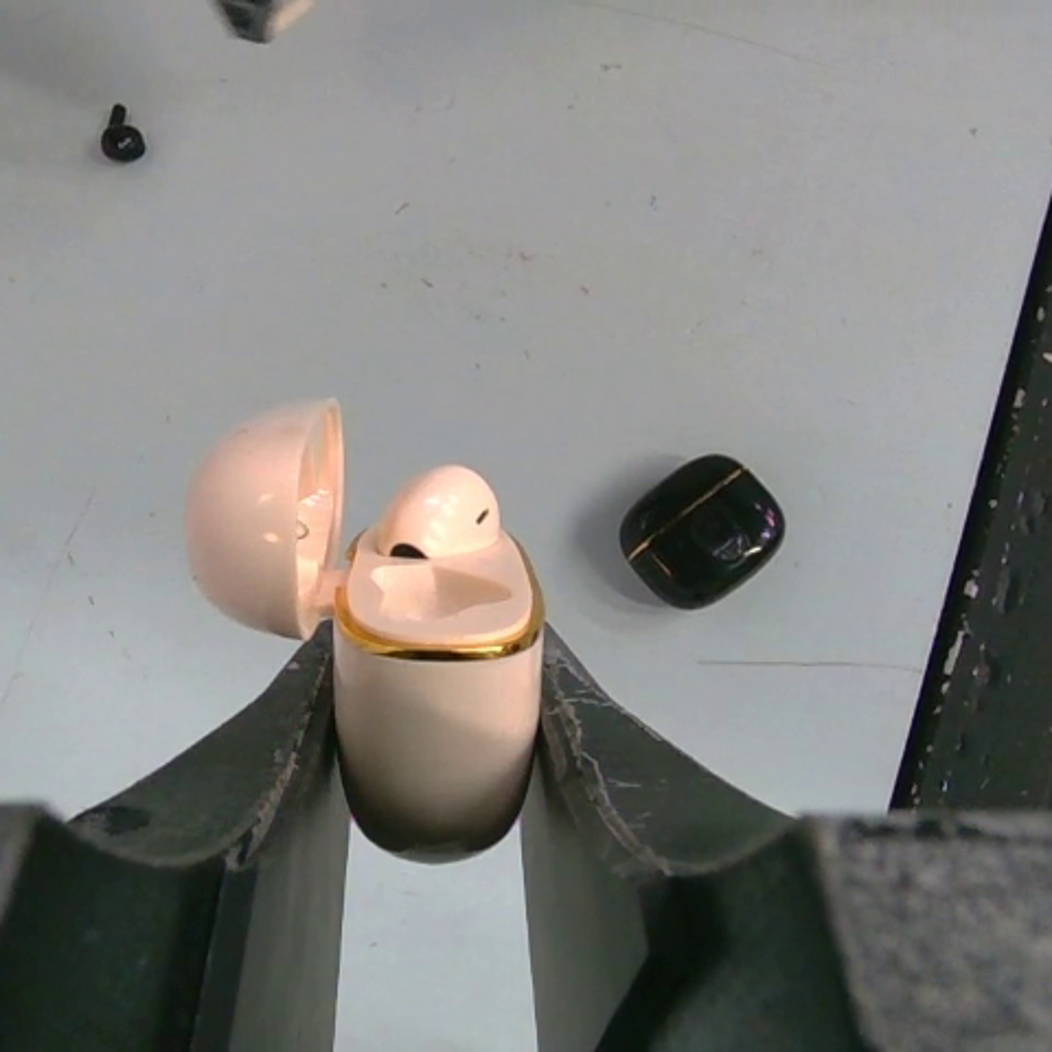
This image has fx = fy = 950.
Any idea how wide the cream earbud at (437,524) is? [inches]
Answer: 0.6 in
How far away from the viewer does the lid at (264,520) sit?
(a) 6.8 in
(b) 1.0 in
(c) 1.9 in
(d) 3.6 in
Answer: d
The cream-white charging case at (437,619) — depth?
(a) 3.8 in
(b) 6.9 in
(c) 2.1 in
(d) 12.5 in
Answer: a
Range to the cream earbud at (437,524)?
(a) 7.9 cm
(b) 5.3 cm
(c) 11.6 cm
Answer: c
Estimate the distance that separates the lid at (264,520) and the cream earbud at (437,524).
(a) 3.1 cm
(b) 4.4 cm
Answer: a
